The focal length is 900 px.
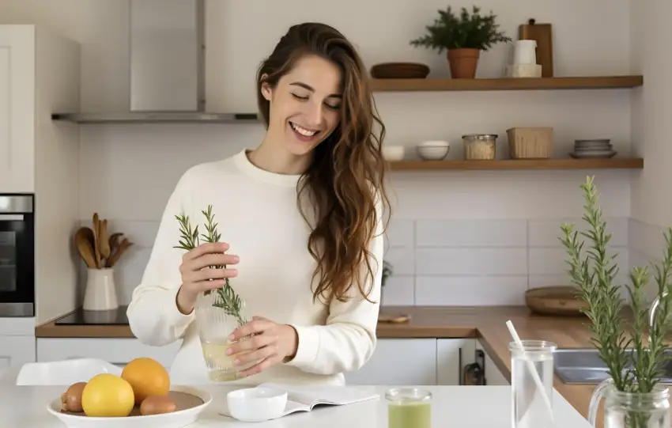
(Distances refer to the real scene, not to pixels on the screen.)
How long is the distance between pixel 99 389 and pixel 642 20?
297 cm

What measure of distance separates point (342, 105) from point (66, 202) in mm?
2155

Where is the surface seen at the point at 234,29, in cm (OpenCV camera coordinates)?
(-44, -79, 389)

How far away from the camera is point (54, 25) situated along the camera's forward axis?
3.91 meters

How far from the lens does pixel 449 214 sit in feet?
12.8

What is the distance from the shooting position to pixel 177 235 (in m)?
1.92

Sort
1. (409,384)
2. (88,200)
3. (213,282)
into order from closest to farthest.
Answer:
(213,282), (409,384), (88,200)

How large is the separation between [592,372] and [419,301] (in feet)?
3.69

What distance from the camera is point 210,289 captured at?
159cm

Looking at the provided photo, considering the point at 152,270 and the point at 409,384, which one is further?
the point at 409,384

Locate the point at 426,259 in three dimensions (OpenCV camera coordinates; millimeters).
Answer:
(392, 198, 3906)

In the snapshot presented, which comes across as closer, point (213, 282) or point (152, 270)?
point (213, 282)

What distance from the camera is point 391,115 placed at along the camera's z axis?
3.88 m

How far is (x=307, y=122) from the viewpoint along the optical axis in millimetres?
1918

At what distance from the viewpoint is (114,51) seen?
391 cm

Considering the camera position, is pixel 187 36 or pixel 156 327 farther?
pixel 187 36

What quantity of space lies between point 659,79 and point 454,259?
1111 millimetres

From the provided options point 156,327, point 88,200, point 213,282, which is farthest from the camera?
point 88,200

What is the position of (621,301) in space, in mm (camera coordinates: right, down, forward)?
(324, 99, 1028)

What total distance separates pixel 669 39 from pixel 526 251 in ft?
3.48

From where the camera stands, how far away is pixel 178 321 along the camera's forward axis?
1834 mm

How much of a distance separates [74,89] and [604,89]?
2.24m

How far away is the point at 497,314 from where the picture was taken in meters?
3.67
